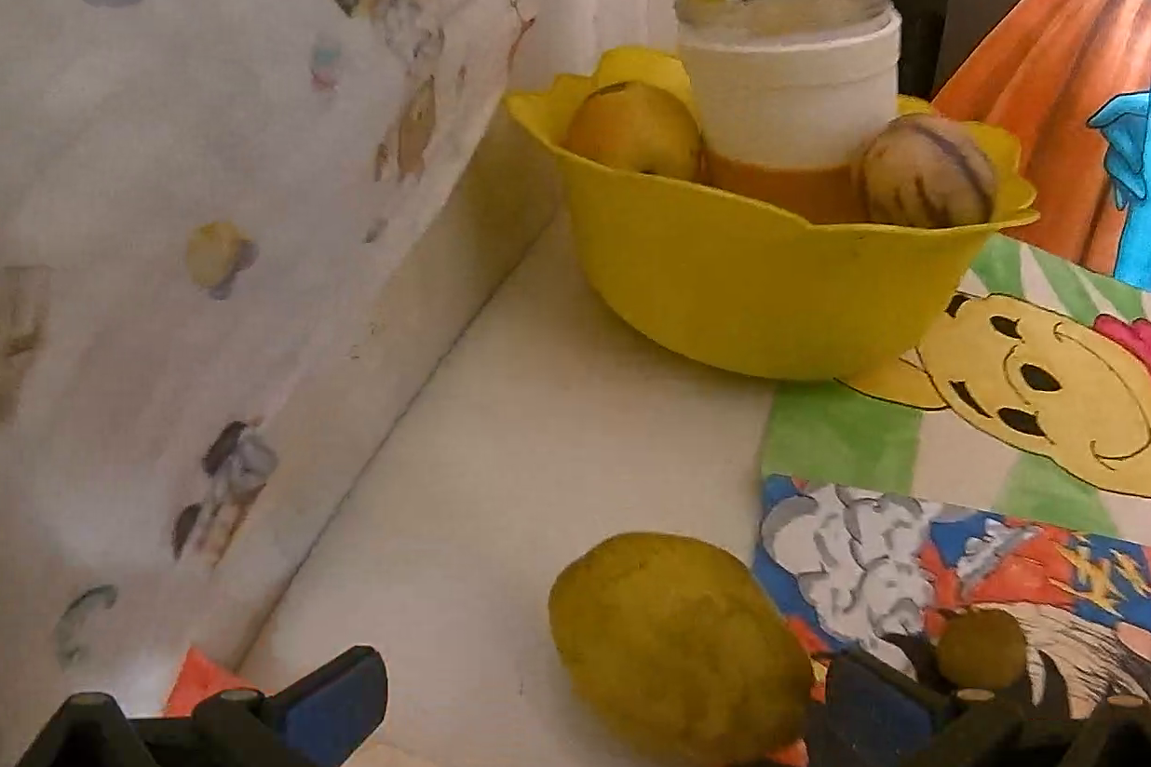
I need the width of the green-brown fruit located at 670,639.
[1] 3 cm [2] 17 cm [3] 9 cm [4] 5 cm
4
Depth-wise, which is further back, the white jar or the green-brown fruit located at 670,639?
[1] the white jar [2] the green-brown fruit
1
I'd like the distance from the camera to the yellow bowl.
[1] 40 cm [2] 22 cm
2
